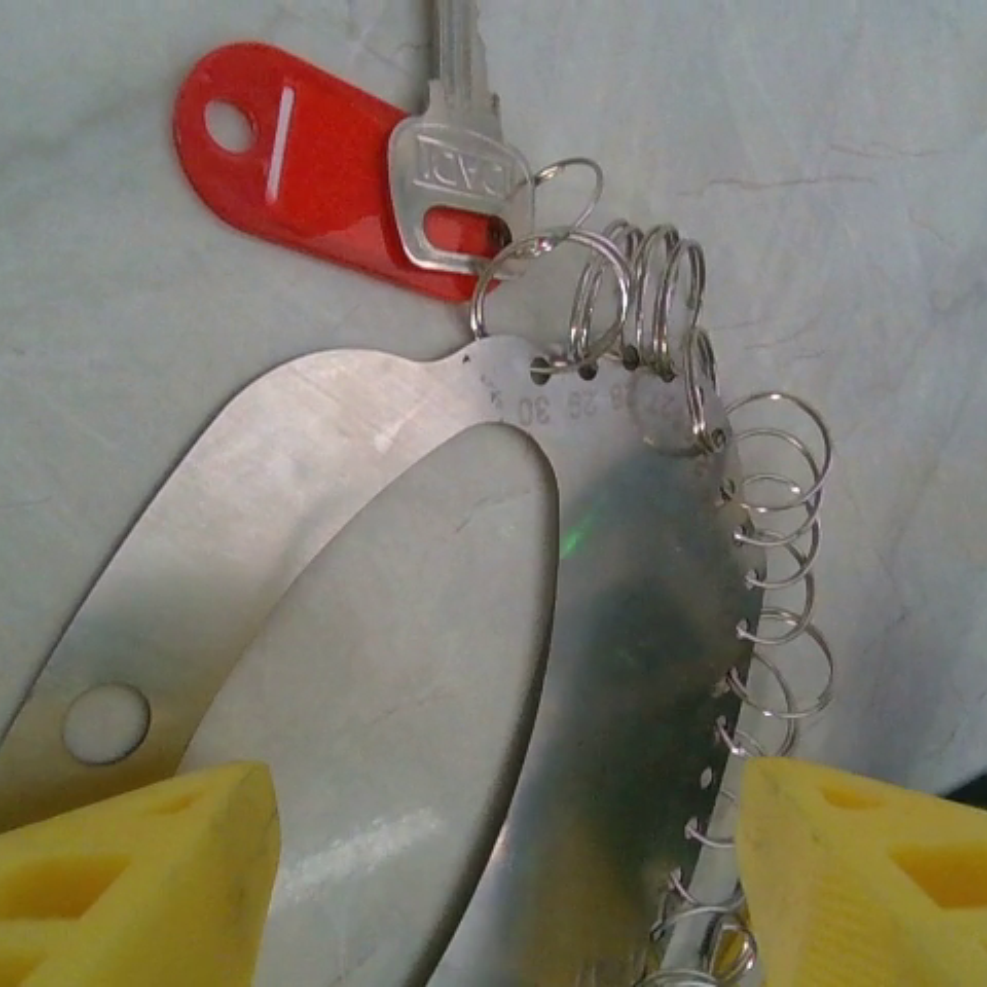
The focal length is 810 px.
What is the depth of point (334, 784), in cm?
10.8
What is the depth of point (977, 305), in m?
0.23
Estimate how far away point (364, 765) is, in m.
0.11
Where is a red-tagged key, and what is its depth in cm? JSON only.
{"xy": [307, 186], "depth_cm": 9.7}
